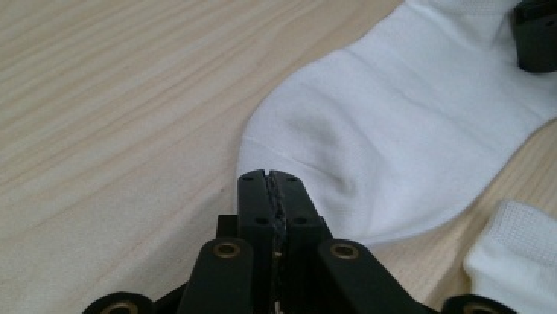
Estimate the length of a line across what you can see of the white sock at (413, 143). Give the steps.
Actual size ≈ 8.6 cm
Edge pixels: (349, 46), (458, 212)
Apparent size = √((458 - 349)² + (212 - 46)²) = 199 px
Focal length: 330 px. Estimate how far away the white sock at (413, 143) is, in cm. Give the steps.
Distance from the camera = focal length · actual size / apparent size = 330 · 8.6 / 199 = 14.3 cm
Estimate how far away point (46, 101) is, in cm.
12.8
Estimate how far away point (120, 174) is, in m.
0.12
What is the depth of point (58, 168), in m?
0.12
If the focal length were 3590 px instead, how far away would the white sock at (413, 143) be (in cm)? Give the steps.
Distance from the camera = focal length · actual size / apparent size = 3590 · 8.6 / 199 = 155.1 cm
